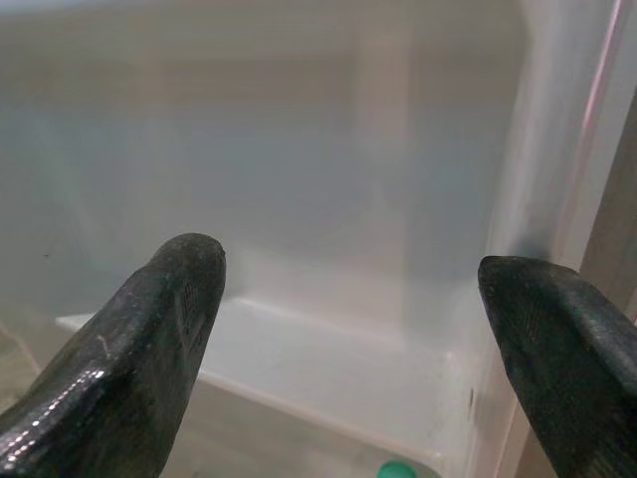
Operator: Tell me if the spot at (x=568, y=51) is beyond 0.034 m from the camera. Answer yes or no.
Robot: yes
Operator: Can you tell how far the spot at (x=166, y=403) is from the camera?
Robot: Looks like 0.069 m.
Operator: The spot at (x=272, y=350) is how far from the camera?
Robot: It's about 0.258 m away.
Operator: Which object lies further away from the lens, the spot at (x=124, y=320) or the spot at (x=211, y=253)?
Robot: I think the spot at (x=211, y=253).
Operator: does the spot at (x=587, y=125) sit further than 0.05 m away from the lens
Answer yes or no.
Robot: yes
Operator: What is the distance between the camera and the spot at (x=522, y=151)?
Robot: The spot at (x=522, y=151) sits about 0.099 m away.
